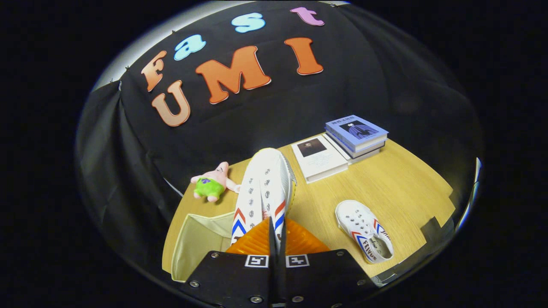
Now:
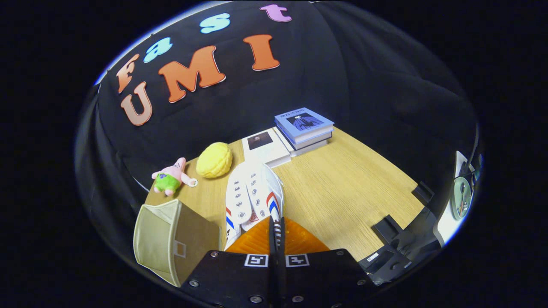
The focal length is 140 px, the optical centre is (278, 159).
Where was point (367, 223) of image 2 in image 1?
[417, 225]
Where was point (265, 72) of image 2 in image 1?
[310, 77]
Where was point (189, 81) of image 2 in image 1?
[232, 82]
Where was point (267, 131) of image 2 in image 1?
[317, 138]
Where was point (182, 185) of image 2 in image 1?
[226, 190]
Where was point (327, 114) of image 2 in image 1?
[369, 121]
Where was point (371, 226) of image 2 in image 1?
[421, 228]
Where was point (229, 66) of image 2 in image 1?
[272, 68]
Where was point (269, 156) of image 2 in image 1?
[327, 164]
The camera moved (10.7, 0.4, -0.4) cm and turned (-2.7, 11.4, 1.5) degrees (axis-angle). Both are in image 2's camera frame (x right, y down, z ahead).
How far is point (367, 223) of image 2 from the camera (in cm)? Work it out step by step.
In image 1: (417, 225)
Lens distortion: too large to triangulate
Depth ≈ 23.6 cm
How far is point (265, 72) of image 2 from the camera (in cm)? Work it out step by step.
In image 1: (310, 77)
Lens distortion: too large to triangulate
Depth ≈ 62.1 cm
